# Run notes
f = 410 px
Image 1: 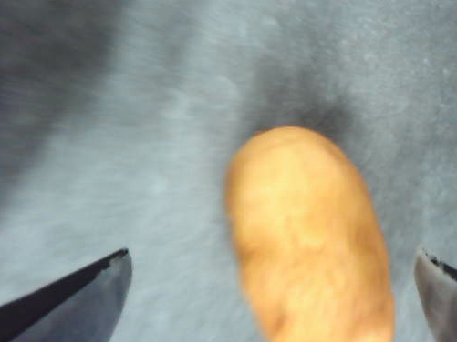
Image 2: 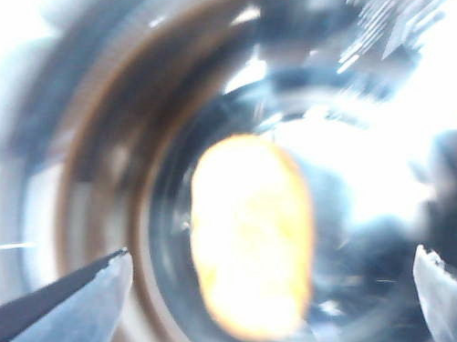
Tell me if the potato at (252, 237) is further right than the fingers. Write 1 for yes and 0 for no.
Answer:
0
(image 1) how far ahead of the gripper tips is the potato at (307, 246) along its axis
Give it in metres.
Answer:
0.015m
